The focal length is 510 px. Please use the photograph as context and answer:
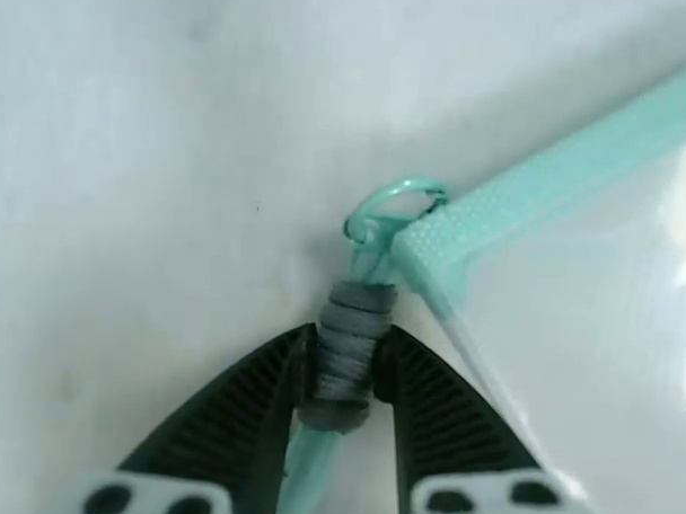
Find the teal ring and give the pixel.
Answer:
(393, 206)

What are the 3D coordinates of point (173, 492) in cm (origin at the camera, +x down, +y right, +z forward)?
(3.5, -2.5, 7.7)

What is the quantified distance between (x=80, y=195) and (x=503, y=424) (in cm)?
12.6

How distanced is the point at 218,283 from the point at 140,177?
1.47 inches

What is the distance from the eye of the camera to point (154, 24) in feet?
0.47

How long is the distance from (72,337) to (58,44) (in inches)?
3.31

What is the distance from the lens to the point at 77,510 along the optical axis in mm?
75

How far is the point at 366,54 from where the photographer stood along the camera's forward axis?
131mm

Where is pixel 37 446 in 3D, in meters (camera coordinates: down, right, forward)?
(0.055, -0.087, 0.148)

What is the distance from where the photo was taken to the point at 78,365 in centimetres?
14.5

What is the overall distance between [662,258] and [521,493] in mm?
74

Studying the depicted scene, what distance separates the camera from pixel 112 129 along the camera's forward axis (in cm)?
14.5

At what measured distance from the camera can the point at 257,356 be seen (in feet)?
0.38

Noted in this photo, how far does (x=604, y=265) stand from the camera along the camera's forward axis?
0.12 meters

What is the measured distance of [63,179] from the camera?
0.15 metres
